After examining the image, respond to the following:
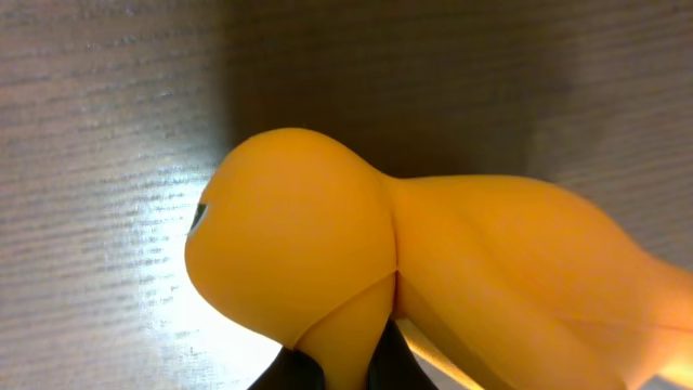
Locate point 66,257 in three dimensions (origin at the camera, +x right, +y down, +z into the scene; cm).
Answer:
(-9.2, 2.1, 11.5)

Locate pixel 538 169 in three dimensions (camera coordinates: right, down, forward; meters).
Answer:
(0.074, -0.009, 0.133)

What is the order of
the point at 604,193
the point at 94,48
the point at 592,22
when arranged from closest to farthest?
the point at 94,48, the point at 592,22, the point at 604,193

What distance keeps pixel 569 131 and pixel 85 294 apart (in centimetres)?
18.3

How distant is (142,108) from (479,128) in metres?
0.109

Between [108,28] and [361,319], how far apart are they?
0.100 m

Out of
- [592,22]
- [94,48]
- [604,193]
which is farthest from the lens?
[604,193]

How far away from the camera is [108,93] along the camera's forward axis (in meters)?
0.100

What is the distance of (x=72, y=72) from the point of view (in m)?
0.097

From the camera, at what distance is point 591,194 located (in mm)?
141

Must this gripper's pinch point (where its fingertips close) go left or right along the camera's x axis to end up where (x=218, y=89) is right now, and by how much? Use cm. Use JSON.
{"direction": "left", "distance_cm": 3.7}

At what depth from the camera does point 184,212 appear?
0.117 m

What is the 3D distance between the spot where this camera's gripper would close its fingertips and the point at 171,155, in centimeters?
7.2

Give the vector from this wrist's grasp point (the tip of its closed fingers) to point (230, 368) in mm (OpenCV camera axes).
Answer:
(-46, 37, 48)

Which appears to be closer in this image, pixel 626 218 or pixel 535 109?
pixel 535 109

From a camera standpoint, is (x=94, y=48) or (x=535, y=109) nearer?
(x=94, y=48)

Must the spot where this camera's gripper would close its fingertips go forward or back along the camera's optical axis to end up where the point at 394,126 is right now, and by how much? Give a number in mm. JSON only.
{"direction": "forward", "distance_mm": 23}

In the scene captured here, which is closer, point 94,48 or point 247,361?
point 94,48

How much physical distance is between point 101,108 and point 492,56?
0.400ft

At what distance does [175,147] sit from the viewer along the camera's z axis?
0.357ft

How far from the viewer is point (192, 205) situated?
11.6 cm

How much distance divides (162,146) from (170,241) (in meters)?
0.033

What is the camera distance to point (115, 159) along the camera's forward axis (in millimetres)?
107

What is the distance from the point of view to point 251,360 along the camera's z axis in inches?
5.63

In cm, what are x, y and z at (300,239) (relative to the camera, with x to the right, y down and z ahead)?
(-0.8, 0.9, 6.5)

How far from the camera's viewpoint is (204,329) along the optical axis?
5.28 inches
